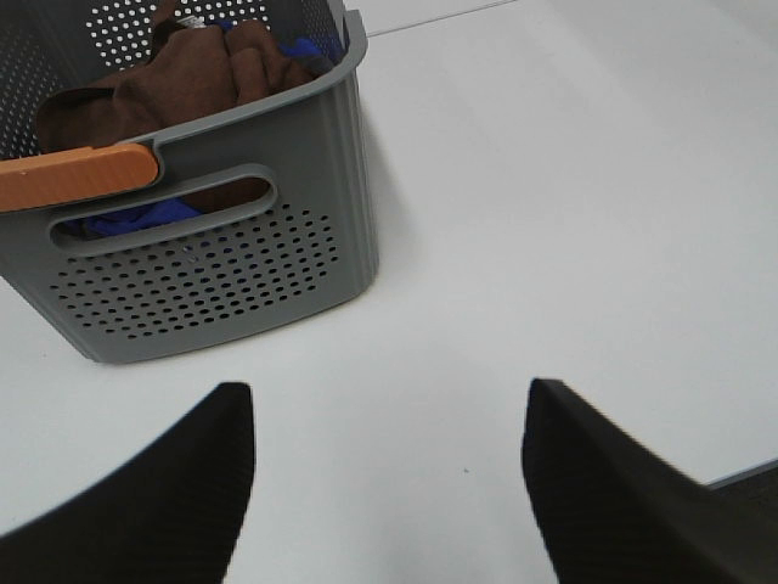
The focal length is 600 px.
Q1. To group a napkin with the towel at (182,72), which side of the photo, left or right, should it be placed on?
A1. left

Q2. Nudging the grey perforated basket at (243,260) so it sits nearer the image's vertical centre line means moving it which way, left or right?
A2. right

